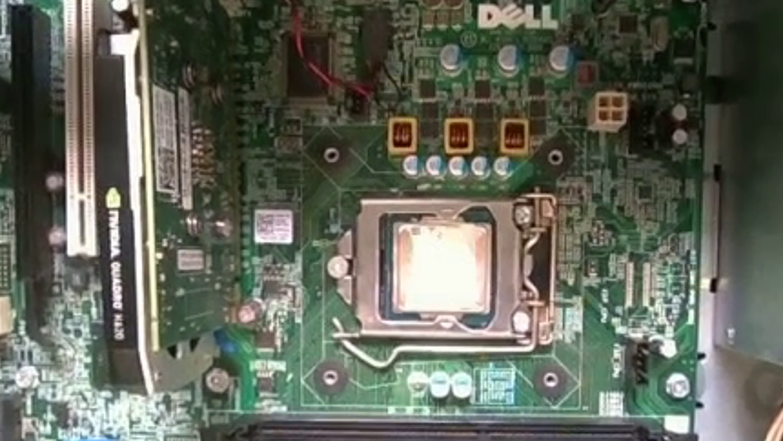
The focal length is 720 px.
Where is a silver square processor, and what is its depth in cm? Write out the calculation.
Position in the image: (443, 270)
Edges: (394, 266), (490, 266)
Size in pixels = 490 - 394 = 96 px
Physical size ~ 3.2 cm
Depth = focal length * physical size / size in pixels = 720 * 3.2 / 96 = 24.0 cm
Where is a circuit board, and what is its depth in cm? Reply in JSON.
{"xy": [492, 119], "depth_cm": 24.1}
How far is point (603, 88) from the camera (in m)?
0.240
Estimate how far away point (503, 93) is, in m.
0.241
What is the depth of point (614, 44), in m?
0.239
